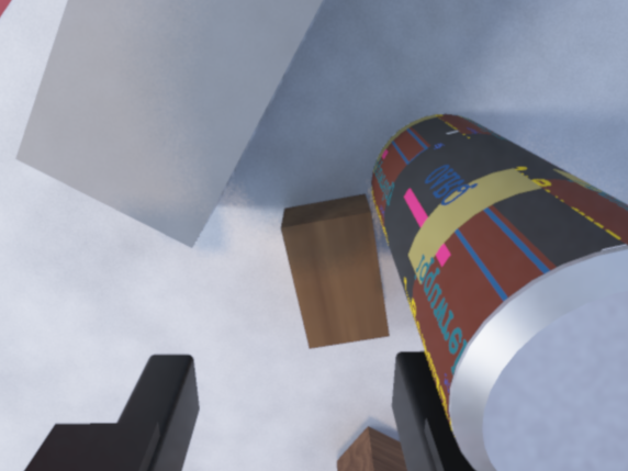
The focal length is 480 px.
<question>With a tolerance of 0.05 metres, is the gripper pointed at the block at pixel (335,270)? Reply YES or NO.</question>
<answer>YES</answer>
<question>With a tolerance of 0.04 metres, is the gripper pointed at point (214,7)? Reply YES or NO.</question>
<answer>NO</answer>
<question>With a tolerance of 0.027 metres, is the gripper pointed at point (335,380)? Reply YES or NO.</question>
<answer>NO</answer>
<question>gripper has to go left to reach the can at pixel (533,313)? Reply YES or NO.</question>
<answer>NO</answer>
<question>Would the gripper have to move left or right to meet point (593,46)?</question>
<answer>Right</answer>
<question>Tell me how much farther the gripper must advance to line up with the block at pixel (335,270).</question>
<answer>~0.051 metres</answer>
